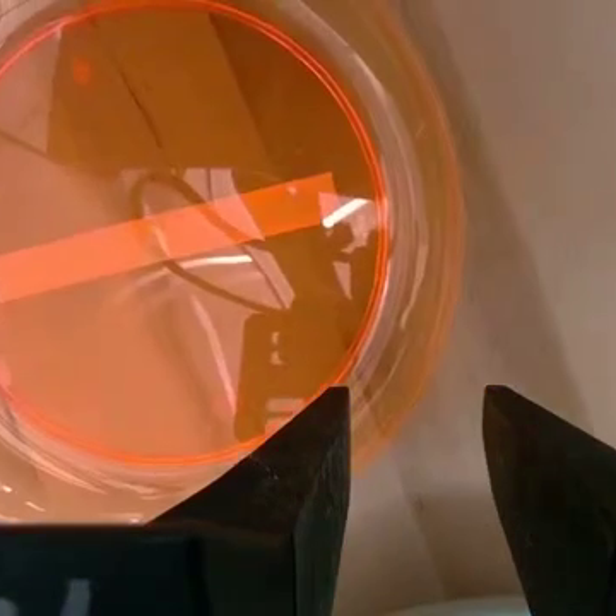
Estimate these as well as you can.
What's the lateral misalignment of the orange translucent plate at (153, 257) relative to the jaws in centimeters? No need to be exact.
left by 7cm
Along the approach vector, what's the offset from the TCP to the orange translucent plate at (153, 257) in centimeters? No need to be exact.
about 4cm
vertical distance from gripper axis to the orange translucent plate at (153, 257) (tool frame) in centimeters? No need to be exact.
up by 2cm
